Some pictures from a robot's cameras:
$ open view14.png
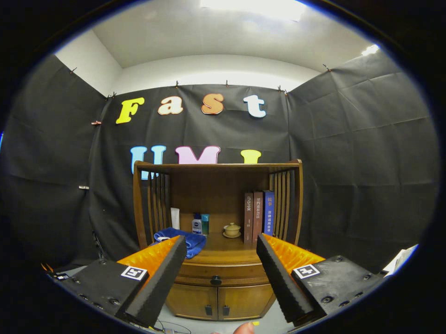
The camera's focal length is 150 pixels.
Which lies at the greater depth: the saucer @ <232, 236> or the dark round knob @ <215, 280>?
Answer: the saucer
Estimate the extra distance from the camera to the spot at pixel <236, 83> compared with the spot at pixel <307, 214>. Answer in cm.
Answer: approx. 50.1 cm
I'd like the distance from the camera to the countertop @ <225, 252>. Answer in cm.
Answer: approx. 50.0 cm
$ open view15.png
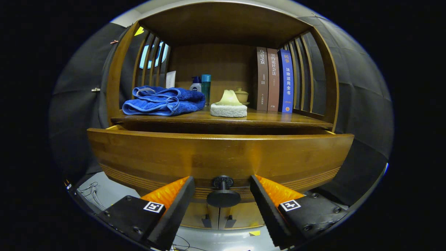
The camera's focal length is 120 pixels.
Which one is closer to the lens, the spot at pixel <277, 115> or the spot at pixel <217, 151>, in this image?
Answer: the spot at pixel <217, 151>
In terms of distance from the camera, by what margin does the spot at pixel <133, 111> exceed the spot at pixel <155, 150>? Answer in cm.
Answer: approx. 9.4 cm
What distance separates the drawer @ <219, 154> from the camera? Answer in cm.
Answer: approx. 13.3 cm
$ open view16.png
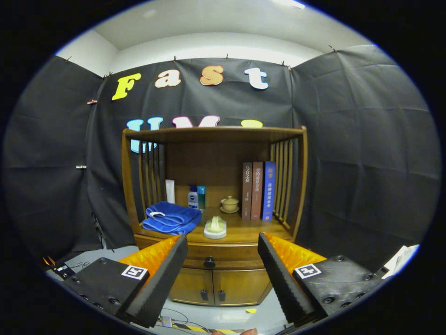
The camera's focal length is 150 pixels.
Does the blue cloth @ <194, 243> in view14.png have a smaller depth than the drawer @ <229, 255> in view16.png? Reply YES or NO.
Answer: NO
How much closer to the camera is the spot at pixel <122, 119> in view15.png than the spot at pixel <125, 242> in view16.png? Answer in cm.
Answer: 87.8 cm
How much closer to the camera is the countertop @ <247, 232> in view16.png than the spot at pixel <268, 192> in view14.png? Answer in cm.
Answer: 12.4 cm
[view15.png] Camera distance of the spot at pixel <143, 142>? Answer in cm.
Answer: approx. 12.6 cm
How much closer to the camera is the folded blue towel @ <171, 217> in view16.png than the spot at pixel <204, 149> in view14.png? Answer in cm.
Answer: 70.6 cm
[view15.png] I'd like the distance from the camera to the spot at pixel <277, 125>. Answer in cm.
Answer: approx. 19.6 cm
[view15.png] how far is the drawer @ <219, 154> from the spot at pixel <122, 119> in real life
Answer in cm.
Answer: approx. 23.1 cm
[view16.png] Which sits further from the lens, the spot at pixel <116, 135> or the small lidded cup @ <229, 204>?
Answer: the spot at pixel <116, 135>
